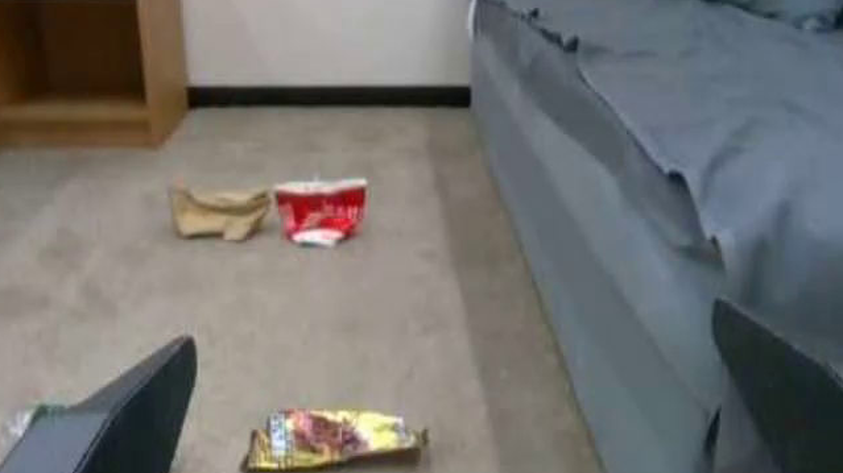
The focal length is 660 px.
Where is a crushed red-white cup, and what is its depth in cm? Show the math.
Pixel: (321, 208)
Opposite edges: (277, 216), (364, 211)
Size in the image = sqrt((364 - 277)^2 + (216 - 211)^2) = 87 px
Real size ≈ 15.6 cm
Depth = focal length * real size / size in the image = 660 * 15.6 / 87 = 118.3 cm
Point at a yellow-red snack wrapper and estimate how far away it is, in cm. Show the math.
Pixel: (333, 438)
Opposite edges: (249, 440), (426, 440)
Size in the image = 426 - 249 = 177 px
Real size ≈ 19.8 cm
Depth = focal length * real size / size in the image = 660 * 19.8 / 177 = 73.8 cm
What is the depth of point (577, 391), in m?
0.802
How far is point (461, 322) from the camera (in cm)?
96.8
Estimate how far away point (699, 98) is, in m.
0.636
